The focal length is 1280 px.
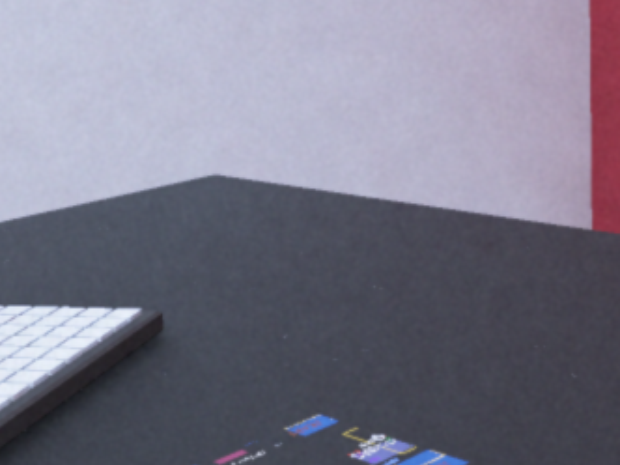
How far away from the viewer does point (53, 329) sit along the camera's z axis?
2.531 ft

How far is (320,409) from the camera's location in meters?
0.65

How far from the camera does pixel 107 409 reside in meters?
0.68

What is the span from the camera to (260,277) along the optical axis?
0.92 meters
